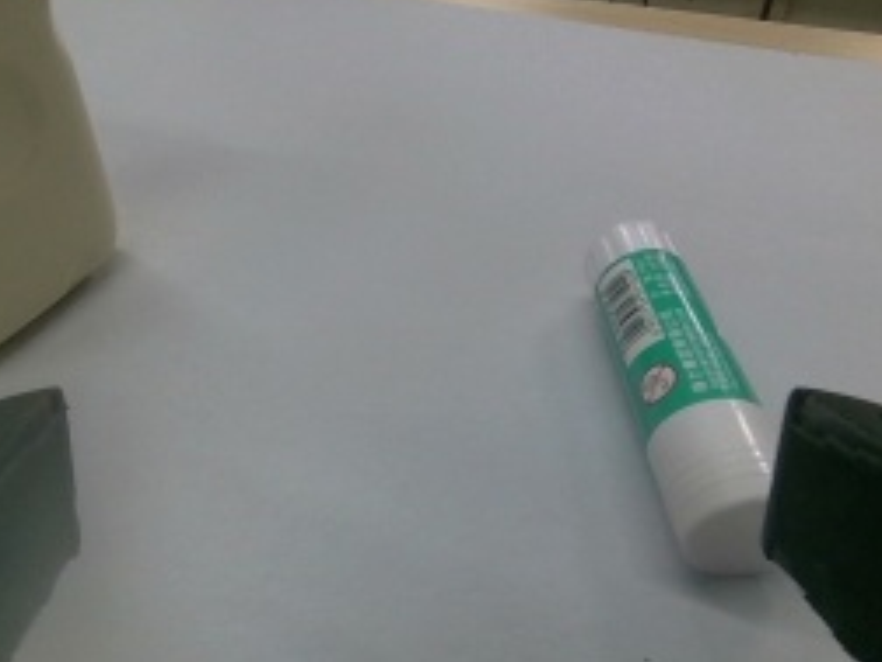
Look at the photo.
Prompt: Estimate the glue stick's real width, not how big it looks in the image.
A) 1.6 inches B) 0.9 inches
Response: B

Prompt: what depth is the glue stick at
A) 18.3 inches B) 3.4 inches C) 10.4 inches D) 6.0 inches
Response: D

